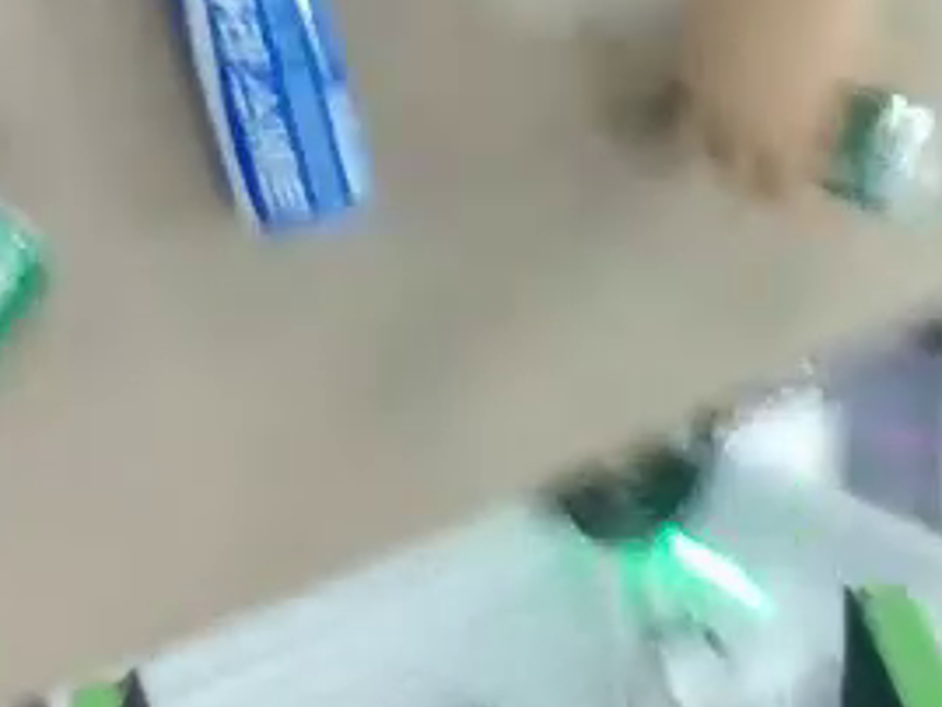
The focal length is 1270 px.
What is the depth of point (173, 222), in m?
0.475
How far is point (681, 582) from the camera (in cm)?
88.8
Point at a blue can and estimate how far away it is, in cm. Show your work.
Pixel: (267, 43)
Endpoints: (191, 65), (334, 30)
Span in pixels = √((334 - 191)² + (65 - 30)²) = 147 px
Actual span ≈ 5.2 cm
Distance = focal length · actual span / span in pixels = 1270 · 5.2 / 147 = 44.9 cm
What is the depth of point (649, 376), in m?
0.666
